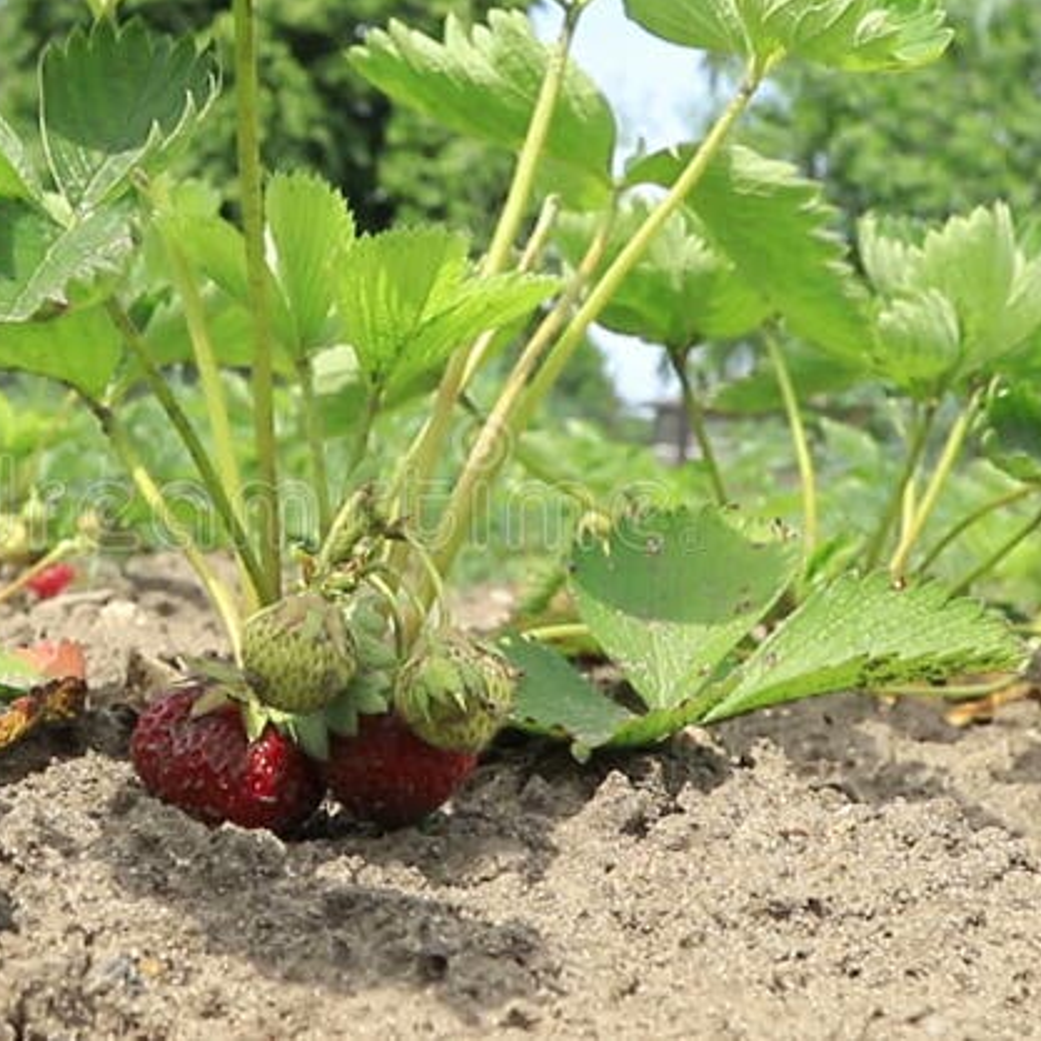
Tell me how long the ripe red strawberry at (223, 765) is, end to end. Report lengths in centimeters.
3.2cm
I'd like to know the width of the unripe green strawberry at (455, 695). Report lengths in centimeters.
1.9cm
